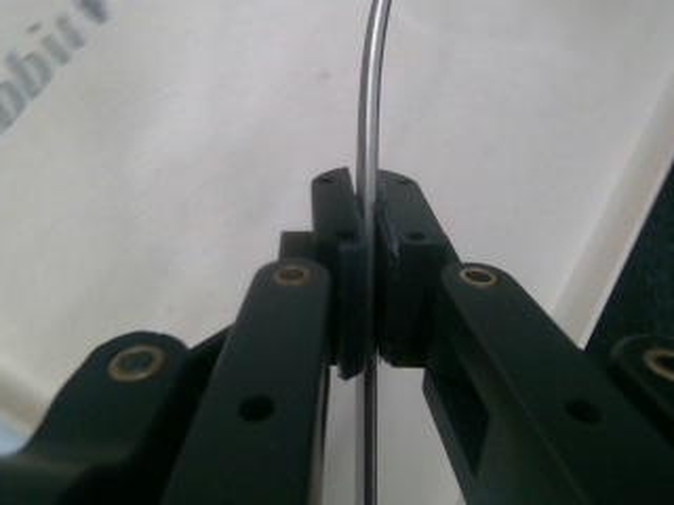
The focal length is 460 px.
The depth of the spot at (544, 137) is 19 centimetres.
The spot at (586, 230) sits 19 centimetres from the camera.
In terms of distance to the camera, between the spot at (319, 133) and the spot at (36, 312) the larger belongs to the spot at (319, 133).
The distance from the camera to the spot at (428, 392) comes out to 9 centimetres.
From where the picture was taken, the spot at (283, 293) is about 8 centimetres away.
